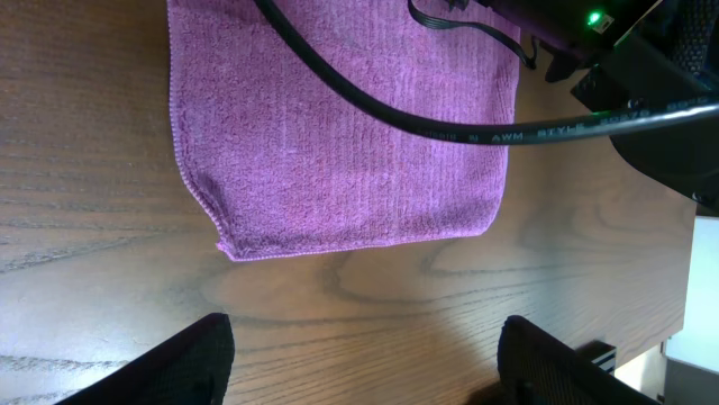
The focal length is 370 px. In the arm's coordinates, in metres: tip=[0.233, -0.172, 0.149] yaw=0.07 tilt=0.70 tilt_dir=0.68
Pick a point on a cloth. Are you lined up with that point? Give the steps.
Cloth: pixel (312, 181)
Spot straight below the gripper: (214, 239)
Error right in the picture ≈ 0.067 m
Error up in the picture ≈ 0.035 m
Picture right, in the arm's axes = (cos(yaw), sin(yaw)) = (cos(0.07), sin(0.07)) = (0.998, 0.070)
Picture up, in the arm's axes = (-sin(yaw), cos(yaw)) = (-0.070, 0.998)
Move = error right × picture right + error up × picture up = 0.067 × (0.998, 0.070) + 0.035 × (-0.070, 0.998) = (0.064, 0.040) m
Goal = tip + move = (0.233, -0.172) + (0.064, 0.040) = (0.297, -0.132) m
Length of the move = √(0.064² + 0.040²) = 0.075 m
Lined up (within 0.02 m)? 0.075 ≥ 0.02, so no
